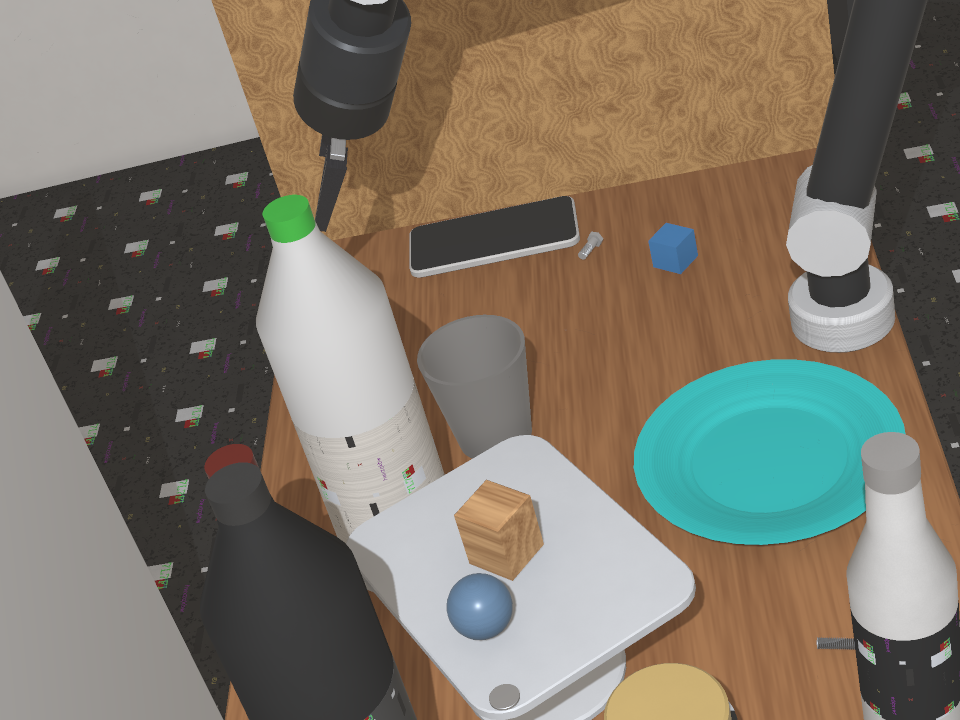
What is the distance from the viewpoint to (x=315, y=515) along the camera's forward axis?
1277mm

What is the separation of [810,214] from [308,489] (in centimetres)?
44.2

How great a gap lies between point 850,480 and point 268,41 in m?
0.687

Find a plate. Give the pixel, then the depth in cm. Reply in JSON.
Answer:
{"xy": [762, 451], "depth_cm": 121.7}

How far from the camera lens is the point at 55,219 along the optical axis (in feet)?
11.802

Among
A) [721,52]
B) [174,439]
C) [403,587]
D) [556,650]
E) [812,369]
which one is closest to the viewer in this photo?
[556,650]

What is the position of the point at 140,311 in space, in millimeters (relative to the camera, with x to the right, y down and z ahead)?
(-668, -95, 3240)

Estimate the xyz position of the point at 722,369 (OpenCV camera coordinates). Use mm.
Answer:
(188, 7, 1280)

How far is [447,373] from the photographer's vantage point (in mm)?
1290

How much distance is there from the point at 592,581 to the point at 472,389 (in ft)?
0.821

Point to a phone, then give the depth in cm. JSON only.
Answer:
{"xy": [493, 236], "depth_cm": 150.6}

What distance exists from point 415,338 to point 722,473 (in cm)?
33.5

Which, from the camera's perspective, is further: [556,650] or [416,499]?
[416,499]

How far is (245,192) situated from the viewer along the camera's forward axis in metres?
3.507

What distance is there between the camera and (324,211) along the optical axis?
1304 mm

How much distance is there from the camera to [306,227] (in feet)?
3.387

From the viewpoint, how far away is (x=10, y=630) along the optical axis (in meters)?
1.492

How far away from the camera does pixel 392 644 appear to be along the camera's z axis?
3.789ft

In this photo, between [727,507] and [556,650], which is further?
[727,507]
